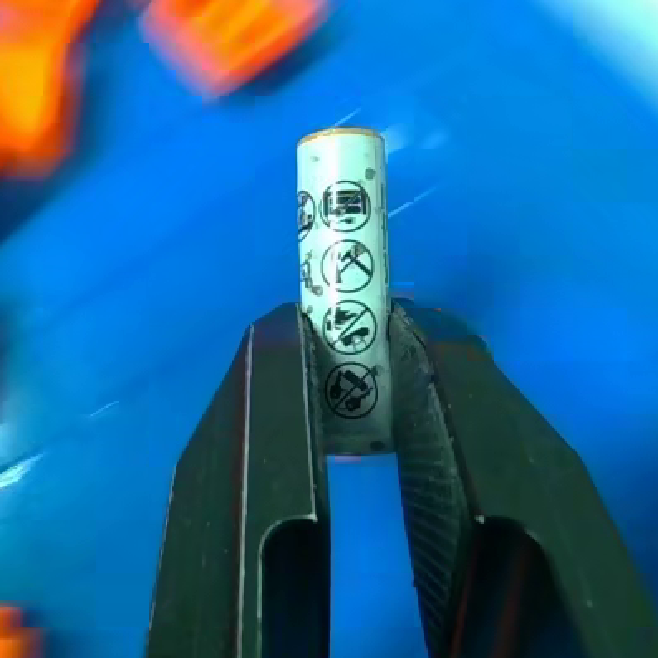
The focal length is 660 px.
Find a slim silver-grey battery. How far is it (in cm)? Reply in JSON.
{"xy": [345, 302], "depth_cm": 9.2}
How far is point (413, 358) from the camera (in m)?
0.080
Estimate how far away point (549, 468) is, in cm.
6.3
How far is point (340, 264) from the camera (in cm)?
9.3
